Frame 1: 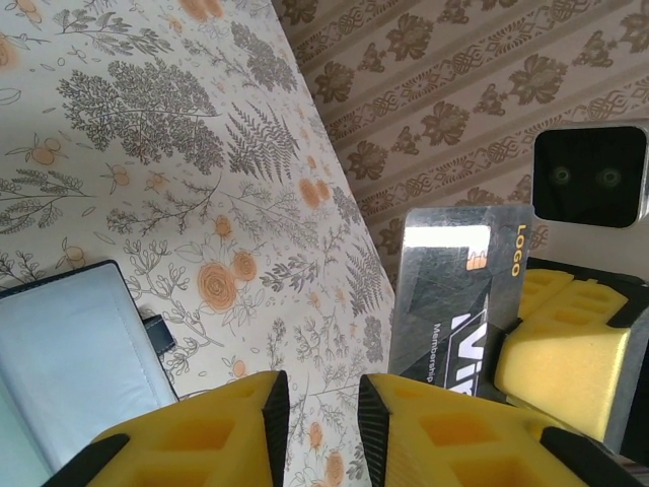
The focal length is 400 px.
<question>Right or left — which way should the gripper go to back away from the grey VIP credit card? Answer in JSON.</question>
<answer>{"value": "left"}</answer>
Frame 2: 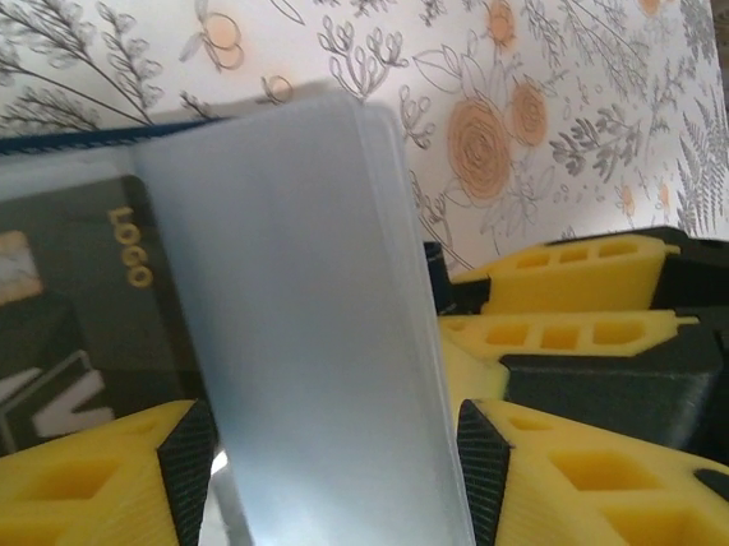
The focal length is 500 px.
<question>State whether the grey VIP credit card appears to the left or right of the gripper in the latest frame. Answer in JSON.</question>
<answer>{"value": "left"}</answer>
